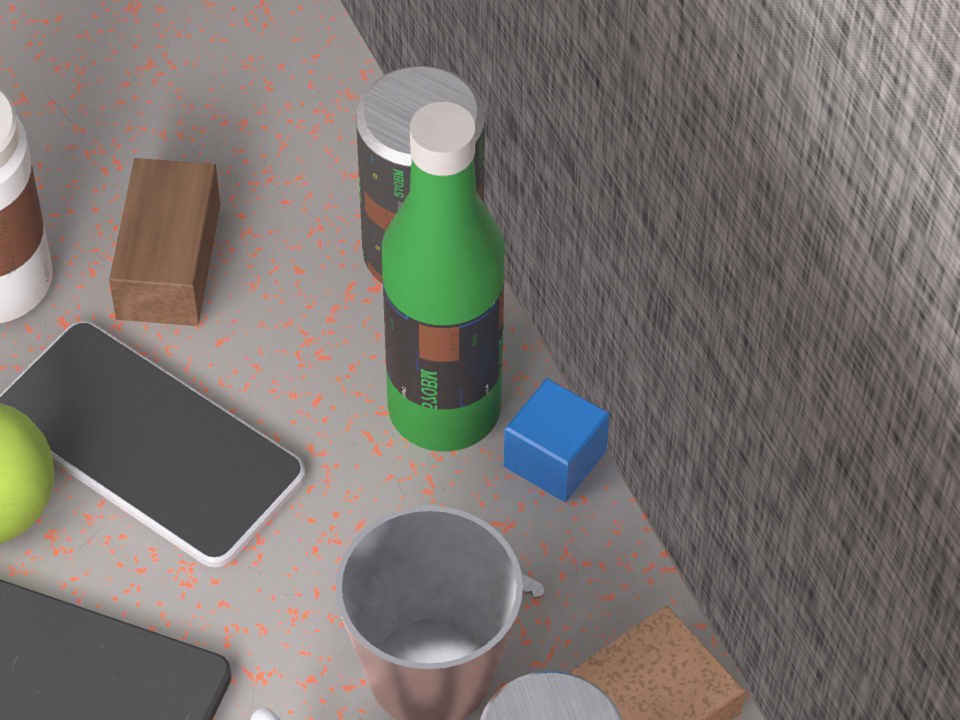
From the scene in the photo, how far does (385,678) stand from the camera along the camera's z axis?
133.3 cm

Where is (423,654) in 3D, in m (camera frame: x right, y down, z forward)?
(-0.028, 0.146, 1.401)

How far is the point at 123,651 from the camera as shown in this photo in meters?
1.392

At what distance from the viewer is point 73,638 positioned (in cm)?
139.5

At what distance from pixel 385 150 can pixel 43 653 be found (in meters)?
0.304

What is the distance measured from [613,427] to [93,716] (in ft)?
3.454

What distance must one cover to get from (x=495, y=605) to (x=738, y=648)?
931 mm

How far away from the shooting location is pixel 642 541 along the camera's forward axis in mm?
1443

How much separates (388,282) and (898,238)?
0.428 metres

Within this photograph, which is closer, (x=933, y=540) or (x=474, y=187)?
(x=474, y=187)

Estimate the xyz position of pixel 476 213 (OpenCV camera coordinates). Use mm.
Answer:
(-2, -70, 1342)

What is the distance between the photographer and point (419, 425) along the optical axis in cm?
145.7

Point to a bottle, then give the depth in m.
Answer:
(443, 292), 1.356 m

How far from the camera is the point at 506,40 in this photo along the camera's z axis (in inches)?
89.04

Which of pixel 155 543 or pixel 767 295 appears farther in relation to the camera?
pixel 767 295

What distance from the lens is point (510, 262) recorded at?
248.4 cm

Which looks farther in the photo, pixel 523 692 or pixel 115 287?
pixel 115 287

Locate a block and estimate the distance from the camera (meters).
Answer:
(165, 242), 1.501 meters

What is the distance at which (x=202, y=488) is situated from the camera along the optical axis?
1.449 metres
